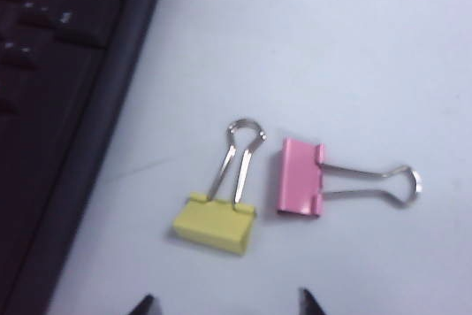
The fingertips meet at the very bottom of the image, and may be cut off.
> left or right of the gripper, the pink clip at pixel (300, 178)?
Pretty sure it's right.
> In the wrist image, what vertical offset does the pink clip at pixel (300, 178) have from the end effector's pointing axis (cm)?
The pink clip at pixel (300, 178) is 0.2 centimeters up.
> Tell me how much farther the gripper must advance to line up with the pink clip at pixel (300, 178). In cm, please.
About 5.0 centimeters along the axis.
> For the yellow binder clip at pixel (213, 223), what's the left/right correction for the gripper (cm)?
1.0 centimeters left.
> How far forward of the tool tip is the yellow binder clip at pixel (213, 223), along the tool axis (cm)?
Roughly 4.2 centimeters.
